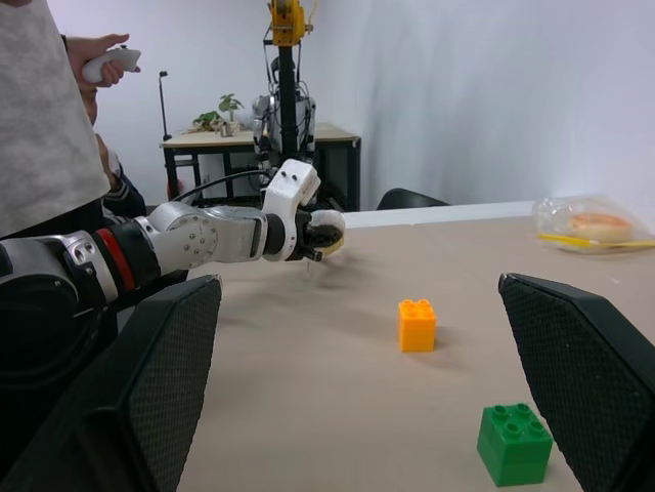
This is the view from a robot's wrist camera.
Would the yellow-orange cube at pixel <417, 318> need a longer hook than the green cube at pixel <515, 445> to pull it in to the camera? yes
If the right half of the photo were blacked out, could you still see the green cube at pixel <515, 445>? no
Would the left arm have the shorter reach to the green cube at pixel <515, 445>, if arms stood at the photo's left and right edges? no
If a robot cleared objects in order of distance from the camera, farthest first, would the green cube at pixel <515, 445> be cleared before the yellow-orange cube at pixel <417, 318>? no
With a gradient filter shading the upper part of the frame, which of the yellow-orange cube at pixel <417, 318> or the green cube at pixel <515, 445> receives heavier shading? the yellow-orange cube
